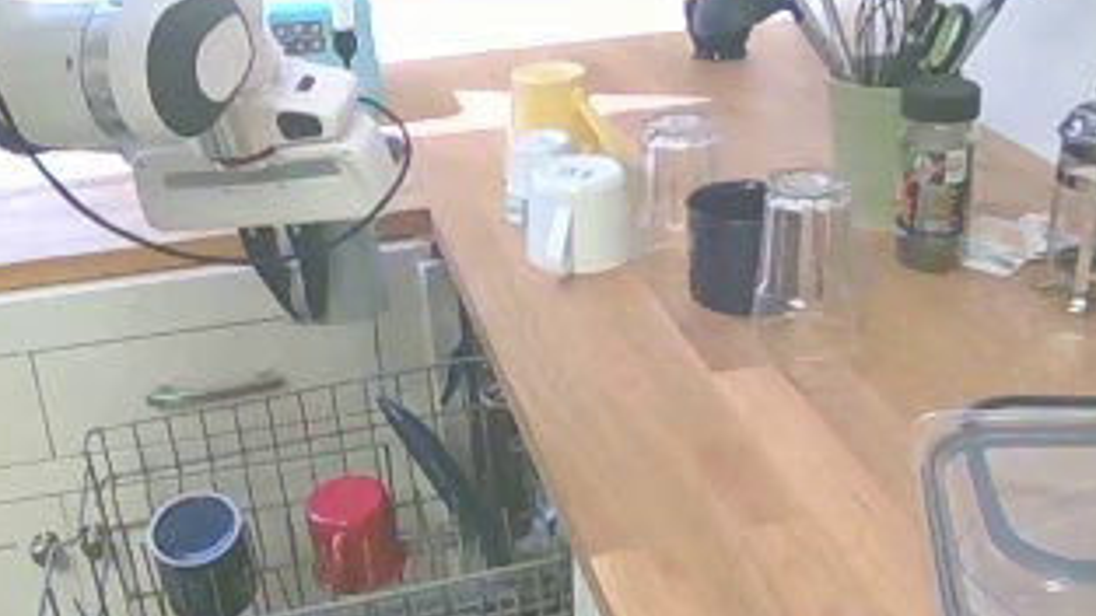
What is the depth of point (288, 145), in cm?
98.4
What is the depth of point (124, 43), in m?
0.844
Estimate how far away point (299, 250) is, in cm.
106.3
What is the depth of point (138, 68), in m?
0.841
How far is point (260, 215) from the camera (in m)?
1.040
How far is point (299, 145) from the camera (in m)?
0.983
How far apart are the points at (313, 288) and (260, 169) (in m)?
0.116
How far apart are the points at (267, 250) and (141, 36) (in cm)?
26.4
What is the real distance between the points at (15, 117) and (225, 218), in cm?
20.4
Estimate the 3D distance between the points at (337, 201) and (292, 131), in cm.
7.3
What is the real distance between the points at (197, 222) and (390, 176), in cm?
15.8
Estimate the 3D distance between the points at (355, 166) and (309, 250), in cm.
10.3
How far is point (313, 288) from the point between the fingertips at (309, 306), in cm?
3.1
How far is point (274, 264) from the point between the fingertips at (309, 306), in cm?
5.4
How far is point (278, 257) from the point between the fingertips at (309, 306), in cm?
5.9
